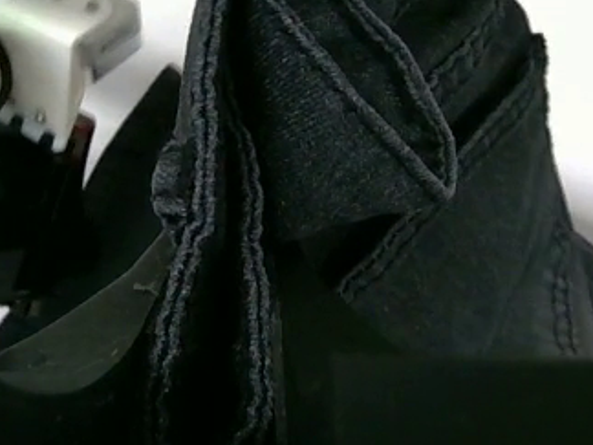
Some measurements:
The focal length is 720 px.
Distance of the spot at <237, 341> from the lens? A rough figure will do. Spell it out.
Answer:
Ten centimetres
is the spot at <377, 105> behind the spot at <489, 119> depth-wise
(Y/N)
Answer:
N
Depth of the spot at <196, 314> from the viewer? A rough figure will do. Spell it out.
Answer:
Ten centimetres
